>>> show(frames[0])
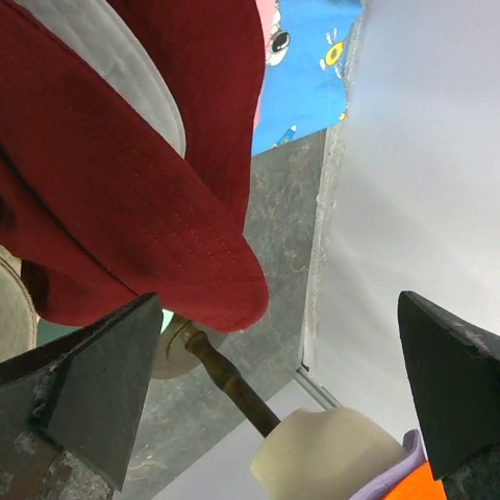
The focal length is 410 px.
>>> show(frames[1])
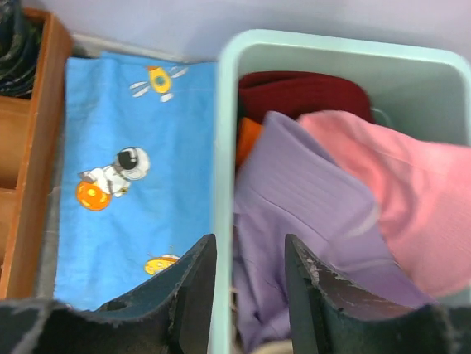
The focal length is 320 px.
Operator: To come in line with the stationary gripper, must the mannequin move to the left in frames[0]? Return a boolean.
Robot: True
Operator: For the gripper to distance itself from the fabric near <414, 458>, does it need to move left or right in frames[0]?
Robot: Left
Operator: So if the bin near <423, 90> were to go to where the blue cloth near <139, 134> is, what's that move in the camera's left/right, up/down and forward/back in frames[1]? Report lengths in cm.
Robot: Left 28.2 cm, then down 3.1 cm, then forward 5.2 cm
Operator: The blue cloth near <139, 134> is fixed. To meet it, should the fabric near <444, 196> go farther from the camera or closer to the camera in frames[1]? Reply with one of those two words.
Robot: Farther
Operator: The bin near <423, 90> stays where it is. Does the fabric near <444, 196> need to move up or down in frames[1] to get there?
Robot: Up
